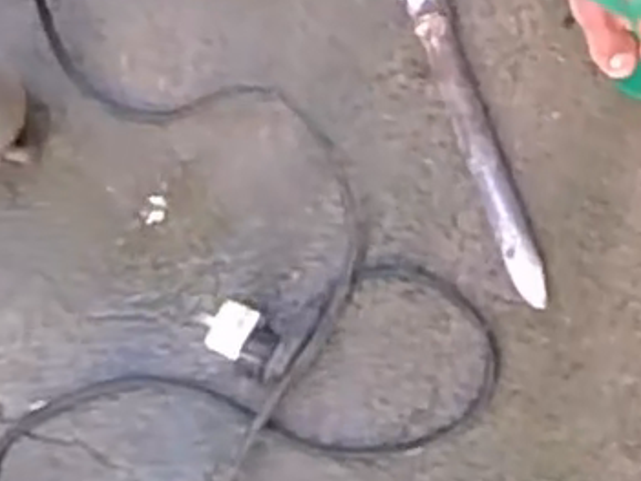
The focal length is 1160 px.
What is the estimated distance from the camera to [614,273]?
2.741ft

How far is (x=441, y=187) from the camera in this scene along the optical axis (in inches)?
34.37

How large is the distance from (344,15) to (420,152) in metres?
0.128

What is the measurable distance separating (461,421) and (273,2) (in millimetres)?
354

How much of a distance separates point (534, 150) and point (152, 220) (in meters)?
0.291

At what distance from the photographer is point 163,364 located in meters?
0.873

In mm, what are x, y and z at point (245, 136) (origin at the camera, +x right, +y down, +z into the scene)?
(-56, -80, 899)

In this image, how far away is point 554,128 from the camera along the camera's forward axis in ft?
2.865

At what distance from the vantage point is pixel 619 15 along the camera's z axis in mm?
844

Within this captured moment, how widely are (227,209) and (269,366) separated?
126 mm

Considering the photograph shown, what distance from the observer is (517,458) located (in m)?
0.824

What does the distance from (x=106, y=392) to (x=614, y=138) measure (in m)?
0.414

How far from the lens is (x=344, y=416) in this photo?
2.792 feet

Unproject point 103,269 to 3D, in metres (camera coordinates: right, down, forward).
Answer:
(-0.157, 0.019, 0.890)

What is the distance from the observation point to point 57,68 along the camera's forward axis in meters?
0.918

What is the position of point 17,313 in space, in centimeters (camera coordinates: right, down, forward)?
(-21.6, 5.0, 89.0)

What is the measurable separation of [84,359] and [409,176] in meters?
0.268

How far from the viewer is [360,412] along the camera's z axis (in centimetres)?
85.0
